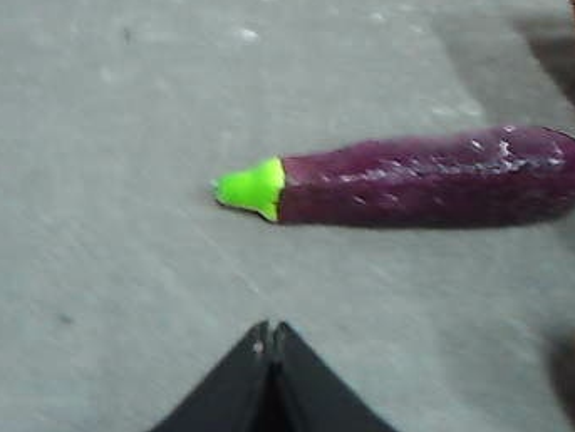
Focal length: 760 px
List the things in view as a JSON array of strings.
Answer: ["eggplant", "grey surface", "dark gripper tip"]
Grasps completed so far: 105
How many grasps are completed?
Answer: 105 grasps
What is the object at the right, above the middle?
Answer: A purple eggplant
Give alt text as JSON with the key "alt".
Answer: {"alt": "A glossy purple eggplant with a bright green stem end lying on a grey surface, with a dark gripper tip at the bottom"}
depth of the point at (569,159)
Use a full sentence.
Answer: The estimated depth of the point at (569,159) from the camera is 341 mm.
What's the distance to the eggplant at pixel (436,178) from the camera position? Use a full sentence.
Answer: Measured from the camera, the eggplant at pixel (436,178) is 325 mm away.
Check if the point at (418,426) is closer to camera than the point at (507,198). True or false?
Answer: true
